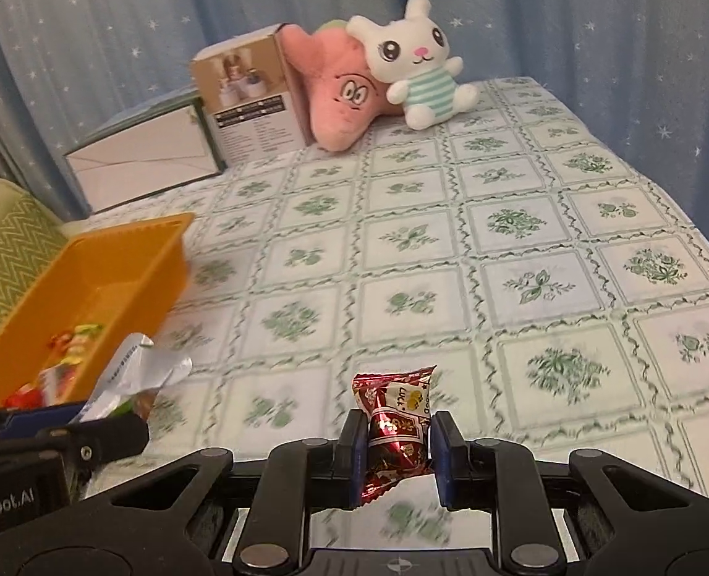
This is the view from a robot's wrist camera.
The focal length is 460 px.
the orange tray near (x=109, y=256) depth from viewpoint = 49.5 cm
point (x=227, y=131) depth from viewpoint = 65.3 cm
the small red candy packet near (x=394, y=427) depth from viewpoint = 13.4 cm
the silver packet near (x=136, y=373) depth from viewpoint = 19.4 cm
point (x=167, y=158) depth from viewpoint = 66.0 cm
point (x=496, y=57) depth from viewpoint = 71.1 cm
